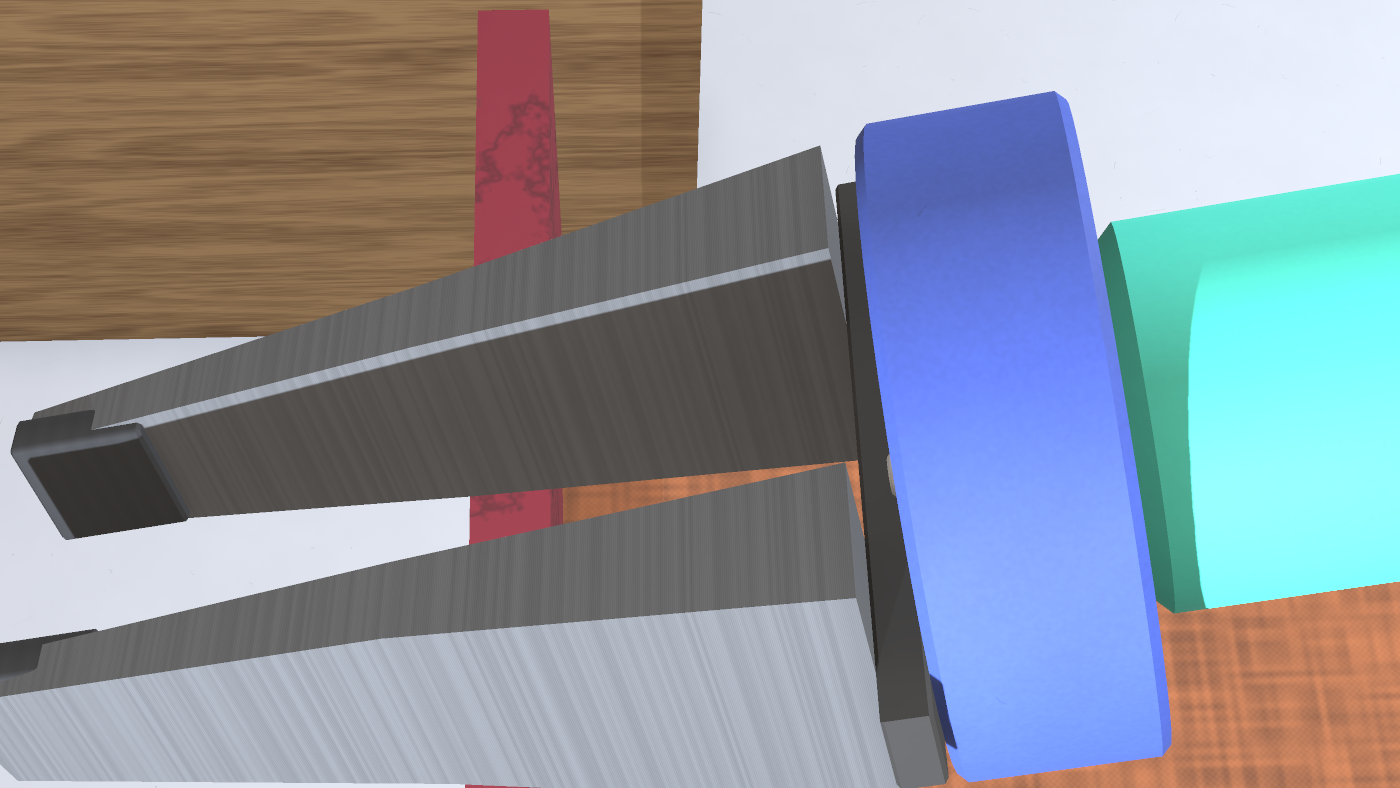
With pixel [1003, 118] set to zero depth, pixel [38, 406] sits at 141.0 centimeters.
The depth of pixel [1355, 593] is 70.3 centimeters.
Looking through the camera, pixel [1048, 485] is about 25.4 centimeters away.
